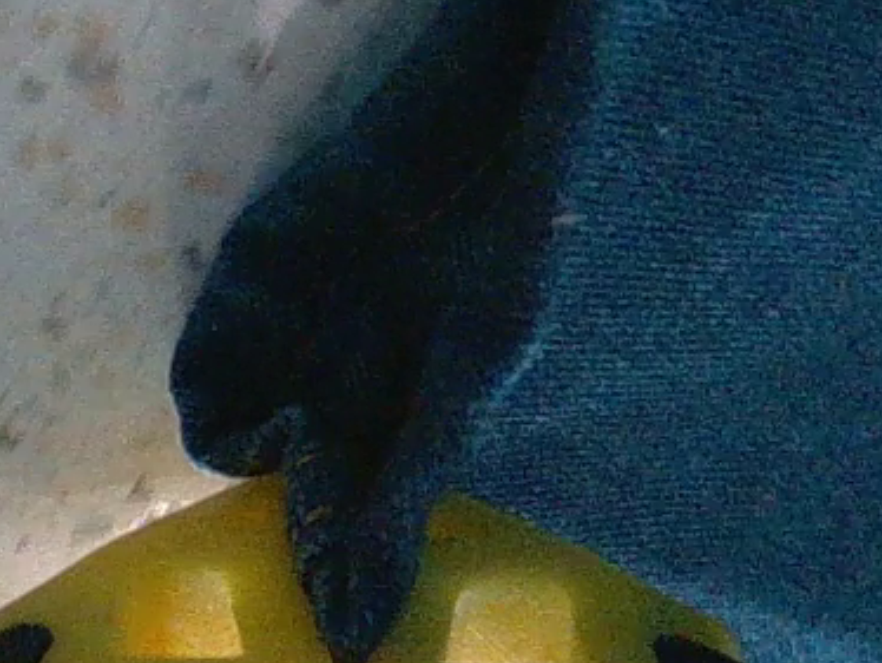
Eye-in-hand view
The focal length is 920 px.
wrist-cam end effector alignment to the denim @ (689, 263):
right by 3.7 centimeters and up by 2.2 centimeters
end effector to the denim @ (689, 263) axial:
1.8 centimeters
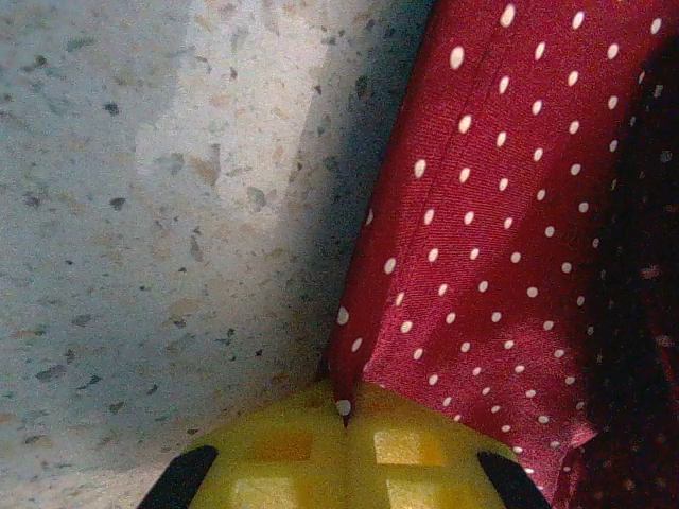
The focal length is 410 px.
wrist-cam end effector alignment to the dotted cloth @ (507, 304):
right by 3.9 centimeters and up by 1.7 centimeters
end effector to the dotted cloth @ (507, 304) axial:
1.6 centimeters
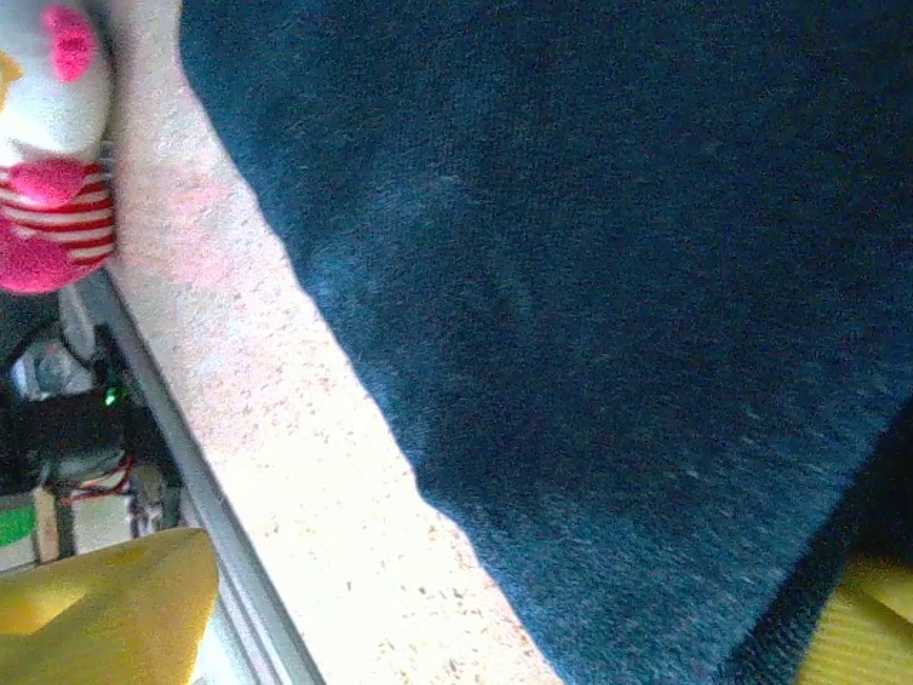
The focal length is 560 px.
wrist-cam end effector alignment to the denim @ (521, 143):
right by 0.9 centimeters and up by 6.2 centimeters
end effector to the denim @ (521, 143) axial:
2.9 centimeters
